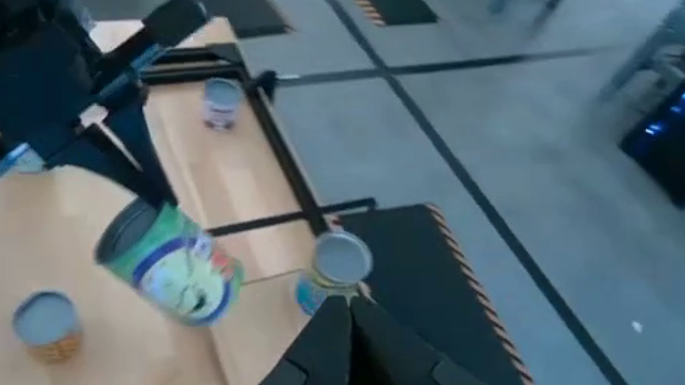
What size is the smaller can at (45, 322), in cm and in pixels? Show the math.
True size ≈ 8.2 cm
Edges: (32, 295), (64, 360)
Size in pixels = √((64 - 32)² + (360 - 295)²) = 72 px
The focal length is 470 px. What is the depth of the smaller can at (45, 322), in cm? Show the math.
Distance from the camera = focal length · true size / size in pixels = 470 · 8.2 / 72 = 53.5 cm
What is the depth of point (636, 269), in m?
2.066
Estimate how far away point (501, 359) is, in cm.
163.6
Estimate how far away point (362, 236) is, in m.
1.808
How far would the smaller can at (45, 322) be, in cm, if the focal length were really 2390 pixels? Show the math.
Distance from the camera = focal length · true size / size in pixels = 2390 · 8.2 / 72 = 272.2 cm
